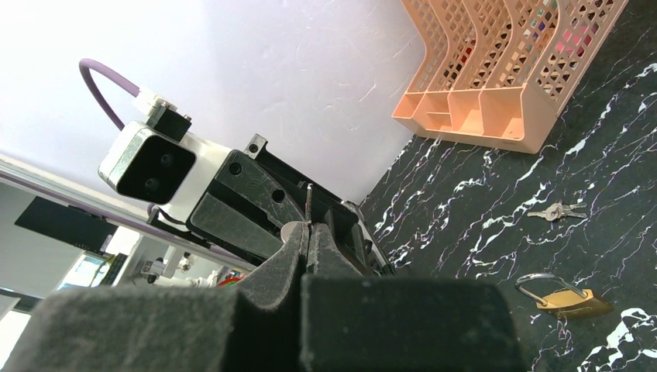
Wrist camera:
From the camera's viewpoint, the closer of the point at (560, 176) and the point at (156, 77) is the point at (560, 176).
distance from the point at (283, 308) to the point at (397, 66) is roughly 83.2 cm
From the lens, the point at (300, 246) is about 10.9 cm away.
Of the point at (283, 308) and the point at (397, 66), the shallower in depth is the point at (283, 308).
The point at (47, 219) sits 83.8 cm from the camera.
